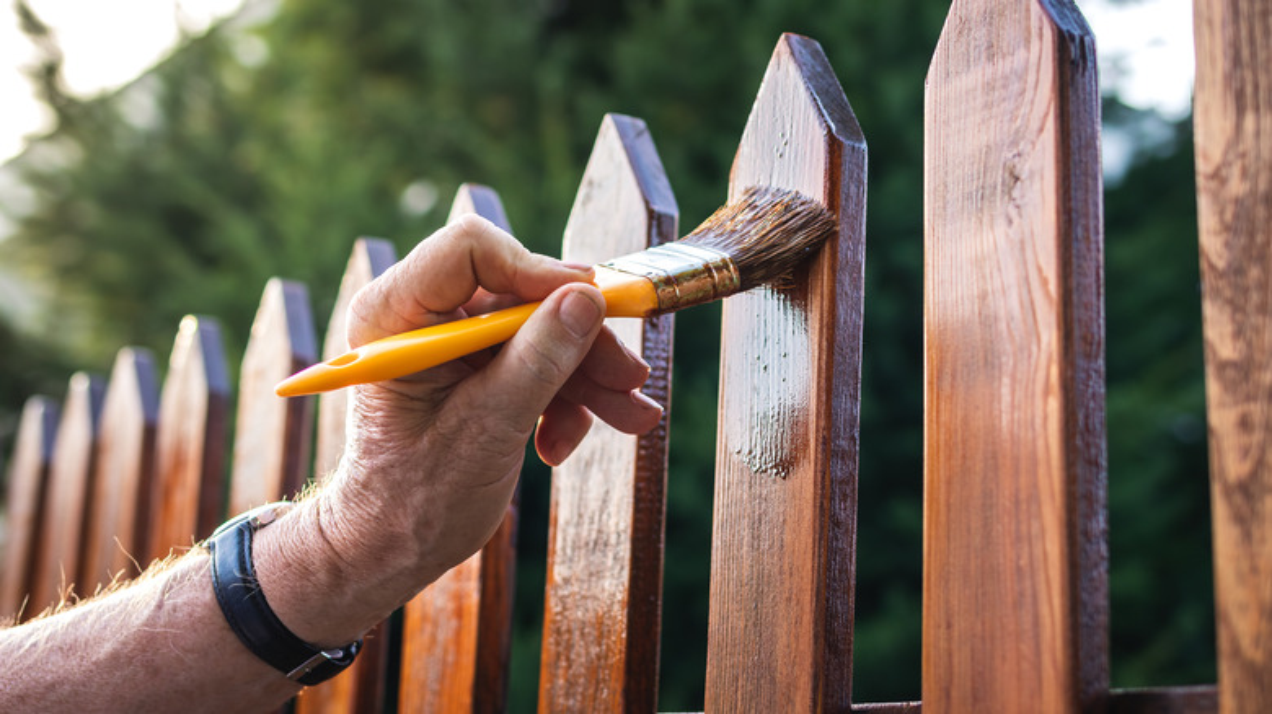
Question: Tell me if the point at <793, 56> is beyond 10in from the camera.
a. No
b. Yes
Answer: b. Yes

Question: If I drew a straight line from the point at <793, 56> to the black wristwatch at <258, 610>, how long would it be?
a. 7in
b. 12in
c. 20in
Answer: b. 12in

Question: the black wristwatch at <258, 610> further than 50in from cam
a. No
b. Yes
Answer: a. No

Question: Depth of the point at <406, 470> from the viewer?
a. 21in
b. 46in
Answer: a. 21in

